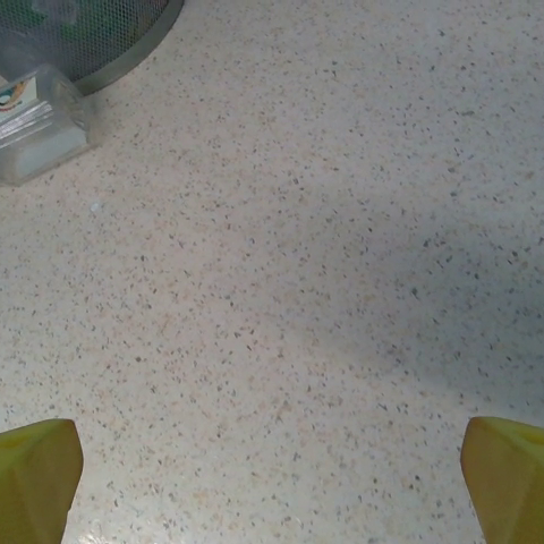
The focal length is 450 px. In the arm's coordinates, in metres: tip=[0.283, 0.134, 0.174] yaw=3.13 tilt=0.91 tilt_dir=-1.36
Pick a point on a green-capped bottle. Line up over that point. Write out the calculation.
Green-capped bottle: pixel (13, 130)
Spot straight below the gripper: (353, 459)
Gap right in the picture ~ -0.234 m
Gap up in the picture ~ 0.237 m
Picture right, in the arm's axes = (cos(yaw), sin(yaw)) = (cos(3.13), sin(3.13)) = (-1.000, 0.012)
Picture up, in the arm's axes = (-sin(yaw), cos(yaw)) = (-0.012, -1.000)
Move = gap right * picture right + gap up * picture up = -0.234 * (-1.000, 0.012) + 0.237 * (-0.012, -1.000) = (0.231, -0.240) m
Target = tip + move = (0.283, 0.134) + (0.231, -0.240) = (0.514, -0.106) m
Distance to move = sqrt(0.231**2 + (-0.240)**2) = 0.333 m
Lined up before the move (within 0.02 m)? 0.333 >= 0.02, so no
